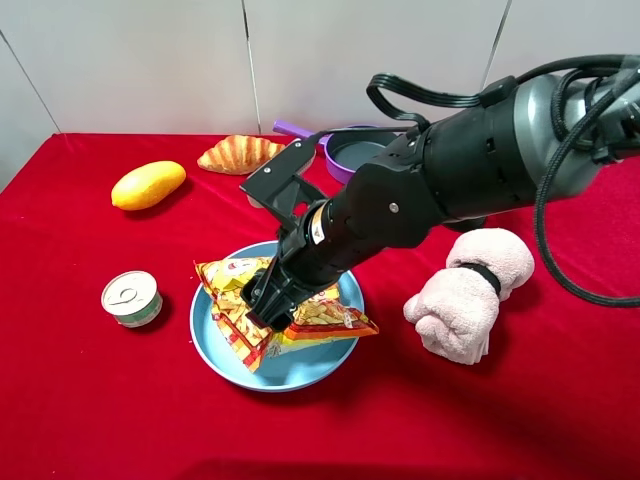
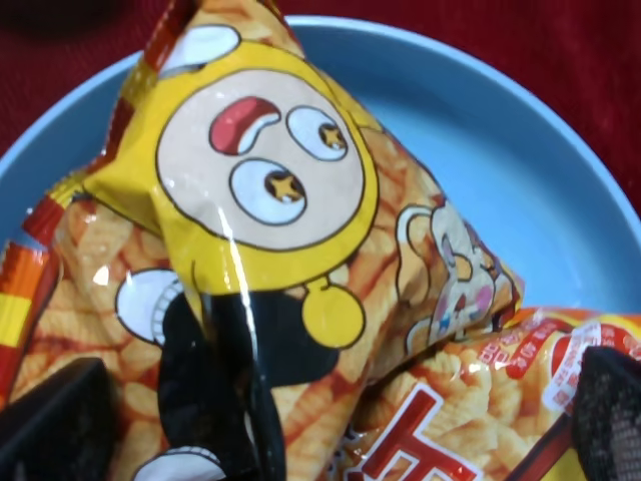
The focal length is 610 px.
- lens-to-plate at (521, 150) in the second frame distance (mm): 192
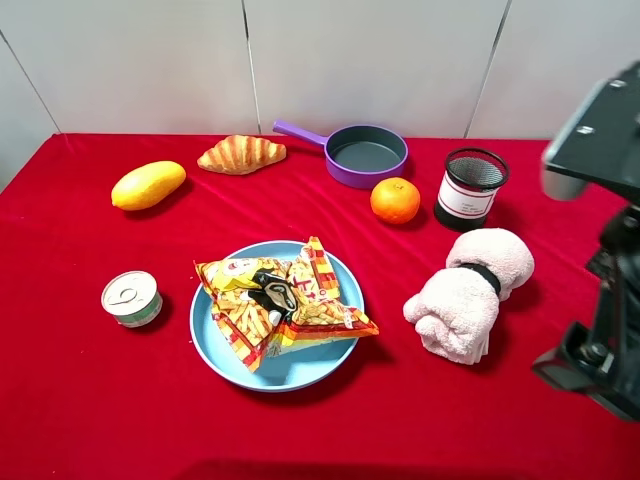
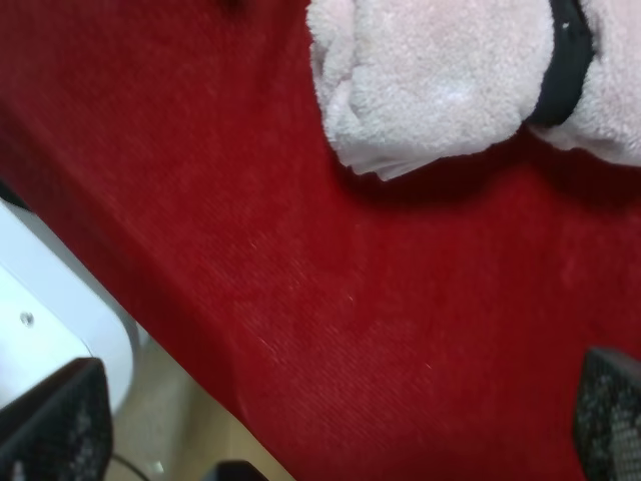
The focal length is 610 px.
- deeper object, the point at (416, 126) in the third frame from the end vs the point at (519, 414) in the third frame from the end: point at (416, 126) in the third frame from the end
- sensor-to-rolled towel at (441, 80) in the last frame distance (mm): 236
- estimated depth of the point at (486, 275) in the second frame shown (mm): 117
